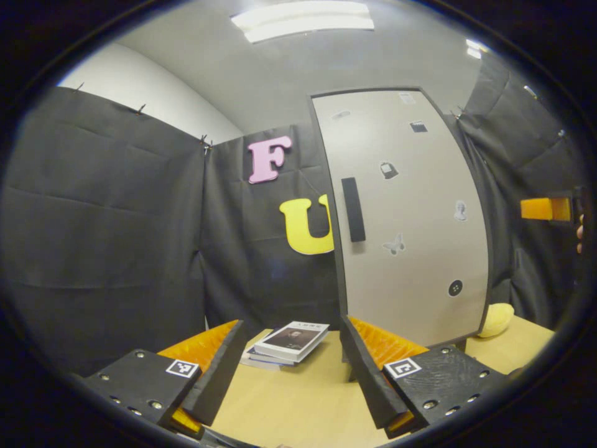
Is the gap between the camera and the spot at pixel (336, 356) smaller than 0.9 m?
yes

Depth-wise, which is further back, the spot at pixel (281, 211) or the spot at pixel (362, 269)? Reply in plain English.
Of the spot at pixel (281, 211) and the spot at pixel (362, 269), the more distant from the viewpoint is the spot at pixel (281, 211).

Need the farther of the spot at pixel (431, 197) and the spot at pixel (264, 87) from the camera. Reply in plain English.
In terms of distance to the camera, between the spot at pixel (431, 197) and the spot at pixel (264, 87) the larger belongs to the spot at pixel (264, 87).

